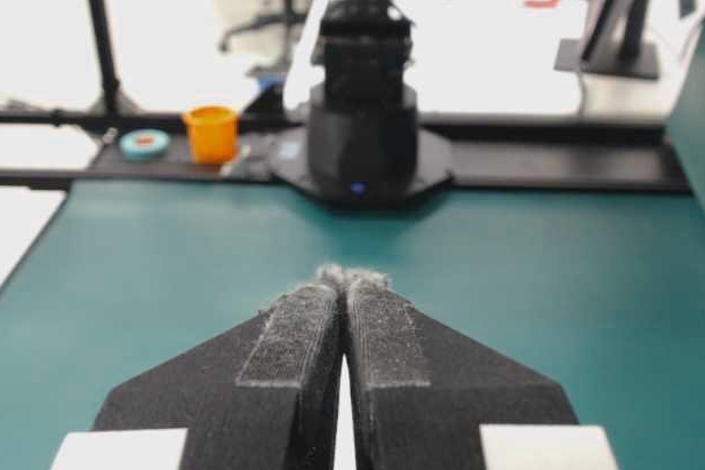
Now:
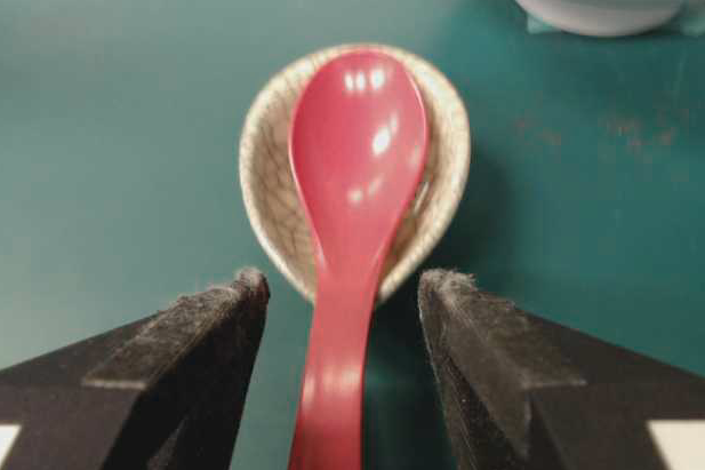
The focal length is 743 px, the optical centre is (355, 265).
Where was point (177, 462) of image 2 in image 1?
on the gripper
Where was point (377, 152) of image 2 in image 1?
out of view
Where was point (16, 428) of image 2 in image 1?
on the gripper
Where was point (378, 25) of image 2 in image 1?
out of view
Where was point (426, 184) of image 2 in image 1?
out of view
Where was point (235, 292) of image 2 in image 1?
on the gripper
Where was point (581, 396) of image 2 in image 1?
on the gripper
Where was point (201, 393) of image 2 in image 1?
on the gripper
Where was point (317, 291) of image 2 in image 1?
out of view
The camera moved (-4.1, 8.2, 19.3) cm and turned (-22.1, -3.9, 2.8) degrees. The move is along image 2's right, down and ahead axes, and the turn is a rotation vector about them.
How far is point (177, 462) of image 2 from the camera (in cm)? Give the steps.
Match in image 1: it moves with the camera, so can't triangulate
Depth by eye ≈ 11.6 cm
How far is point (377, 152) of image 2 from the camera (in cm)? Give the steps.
Match in image 1: out of view, so can't triangulate
Depth by eye ≈ 20.4 cm
